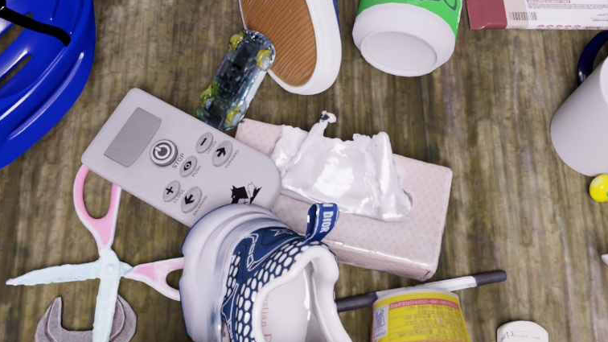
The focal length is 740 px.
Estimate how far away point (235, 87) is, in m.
0.60
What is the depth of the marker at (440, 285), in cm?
59.3
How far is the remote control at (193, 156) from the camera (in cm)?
56.0
